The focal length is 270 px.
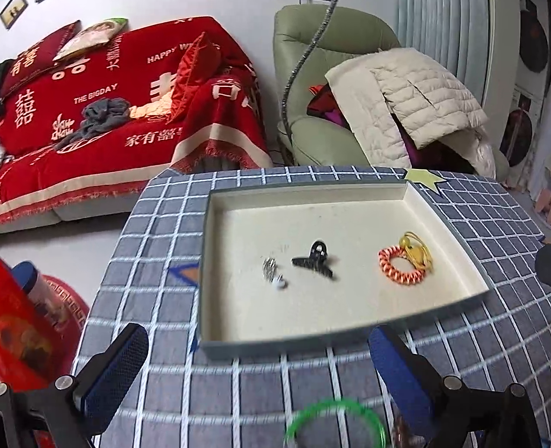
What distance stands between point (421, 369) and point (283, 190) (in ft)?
0.967

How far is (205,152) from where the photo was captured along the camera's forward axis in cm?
88.1

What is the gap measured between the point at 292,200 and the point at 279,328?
0.186m

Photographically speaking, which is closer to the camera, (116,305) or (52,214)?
(116,305)

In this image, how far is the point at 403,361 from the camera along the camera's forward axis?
0.245 ft

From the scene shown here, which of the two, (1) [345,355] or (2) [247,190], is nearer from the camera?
(1) [345,355]

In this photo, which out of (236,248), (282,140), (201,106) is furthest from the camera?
(282,140)

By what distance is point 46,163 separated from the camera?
0.871 meters

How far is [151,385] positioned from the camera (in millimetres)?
171

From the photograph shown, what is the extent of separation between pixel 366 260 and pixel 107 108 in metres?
1.343

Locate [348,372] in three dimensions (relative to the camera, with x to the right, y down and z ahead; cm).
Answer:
(6.1, 11.9, 18.7)

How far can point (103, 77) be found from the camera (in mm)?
1141

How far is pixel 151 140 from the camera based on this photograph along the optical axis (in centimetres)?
89.4

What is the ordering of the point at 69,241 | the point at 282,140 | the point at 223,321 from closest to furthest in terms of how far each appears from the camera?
the point at 223,321 → the point at 282,140 → the point at 69,241

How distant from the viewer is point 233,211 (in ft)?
1.151

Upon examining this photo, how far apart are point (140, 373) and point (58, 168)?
1145 mm

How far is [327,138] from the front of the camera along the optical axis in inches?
28.17

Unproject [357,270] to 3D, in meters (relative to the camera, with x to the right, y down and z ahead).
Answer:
(0.087, 0.048, 0.270)

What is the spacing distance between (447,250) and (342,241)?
0.140 metres

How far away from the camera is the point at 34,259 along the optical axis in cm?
98.5

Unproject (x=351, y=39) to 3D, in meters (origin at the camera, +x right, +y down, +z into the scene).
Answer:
(0.386, -0.924, 1.060)

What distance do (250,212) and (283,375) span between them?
8.44 inches

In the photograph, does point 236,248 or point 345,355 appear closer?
point 345,355
